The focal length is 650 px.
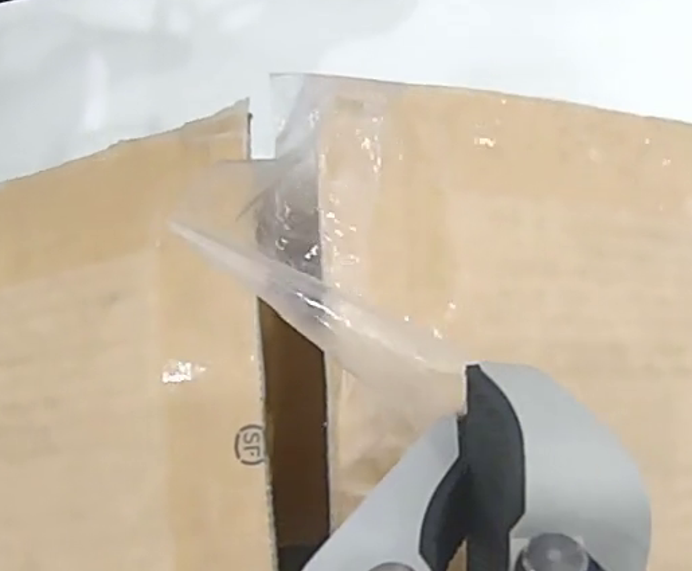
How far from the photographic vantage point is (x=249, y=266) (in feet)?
0.55

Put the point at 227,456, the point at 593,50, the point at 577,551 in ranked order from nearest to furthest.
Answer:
the point at 577,551 < the point at 227,456 < the point at 593,50

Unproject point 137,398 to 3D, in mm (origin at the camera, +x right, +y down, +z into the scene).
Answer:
(-54, 31, 177)

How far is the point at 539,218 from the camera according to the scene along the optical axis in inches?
6.81

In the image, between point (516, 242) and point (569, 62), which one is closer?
point (516, 242)

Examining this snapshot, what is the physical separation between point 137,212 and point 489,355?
101mm

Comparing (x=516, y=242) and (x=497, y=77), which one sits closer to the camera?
(x=516, y=242)

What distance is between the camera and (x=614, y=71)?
1.235 ft

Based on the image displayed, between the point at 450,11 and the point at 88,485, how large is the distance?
1.129 ft

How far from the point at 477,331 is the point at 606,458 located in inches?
3.05

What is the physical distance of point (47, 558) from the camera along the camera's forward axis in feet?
0.58

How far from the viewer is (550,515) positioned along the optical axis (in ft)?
0.28

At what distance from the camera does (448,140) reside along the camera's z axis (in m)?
0.17

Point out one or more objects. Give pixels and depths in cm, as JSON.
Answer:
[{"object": "tape", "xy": [327, 276], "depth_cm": 16.2}]

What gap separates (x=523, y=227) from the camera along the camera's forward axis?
17.2 cm

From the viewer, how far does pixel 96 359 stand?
0.19 metres

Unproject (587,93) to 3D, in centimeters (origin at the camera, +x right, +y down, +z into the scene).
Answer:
(13.6, -11.0, 37.6)
